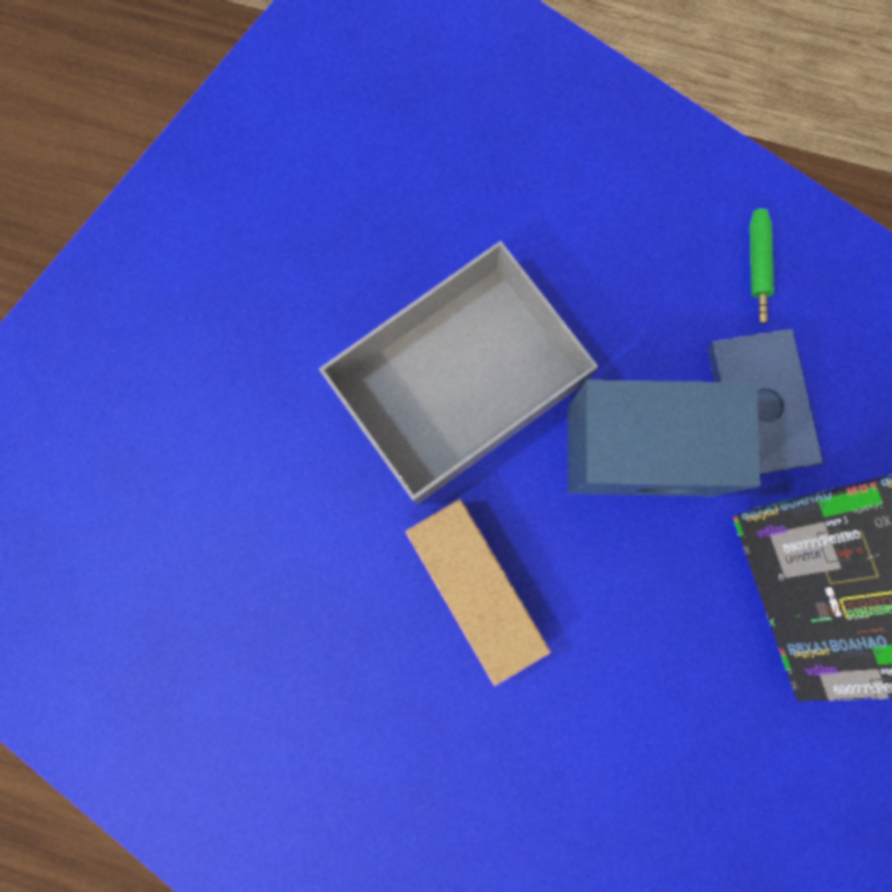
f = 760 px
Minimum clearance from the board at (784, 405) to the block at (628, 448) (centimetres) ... 0.5
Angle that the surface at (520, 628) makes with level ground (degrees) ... 0
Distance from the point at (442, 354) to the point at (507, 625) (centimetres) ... 13.1
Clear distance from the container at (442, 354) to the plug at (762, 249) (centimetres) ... 8.6
